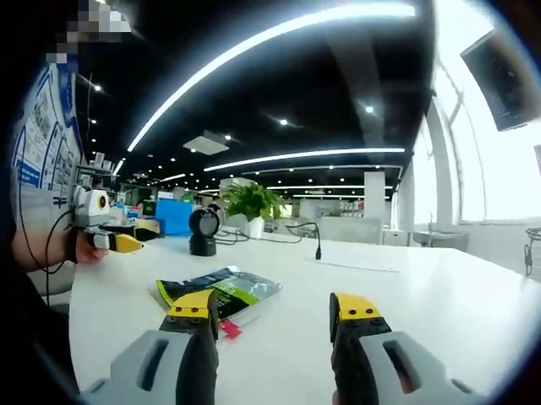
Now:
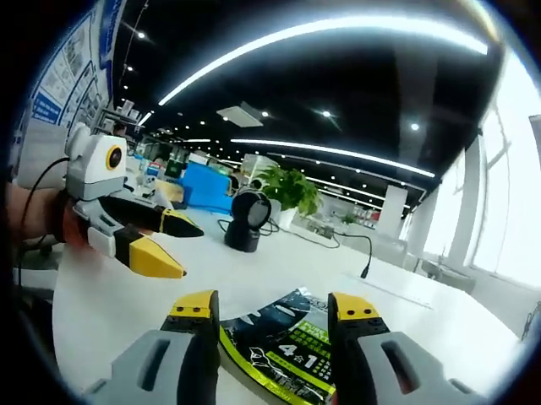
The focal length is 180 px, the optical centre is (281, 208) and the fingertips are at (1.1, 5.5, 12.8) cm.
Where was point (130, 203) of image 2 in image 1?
[116, 230]
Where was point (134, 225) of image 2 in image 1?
[119, 232]
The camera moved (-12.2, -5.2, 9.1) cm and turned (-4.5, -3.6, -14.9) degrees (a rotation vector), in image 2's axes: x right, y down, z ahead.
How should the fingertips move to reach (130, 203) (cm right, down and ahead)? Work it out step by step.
In image 1: (116, 230)
Lens distortion: too large to triangulate
Depth ~ 15.3 cm
Right of the camera ~ -17.4 cm
Down from the camera ~ -0.6 cm
Offset = (right, down, depth) - fingertips = (-17.4, -0.6, 15.3) - (1.1, 5.5, 12.8) = (-18.5, -6.1, 2.5) cm
Between the fingers? no
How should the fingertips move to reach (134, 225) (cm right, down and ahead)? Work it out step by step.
In image 1: (119, 232)
Lens distortion: too large to triangulate
Depth ~ 15.9 cm
Right of the camera ~ -17.3 cm
Down from the camera ~ 2.0 cm
Offset = (right, down, depth) - fingertips = (-17.3, 2.0, 15.9) - (1.1, 5.5, 12.8) = (-18.4, -3.5, 3.1) cm
Between the fingers? no
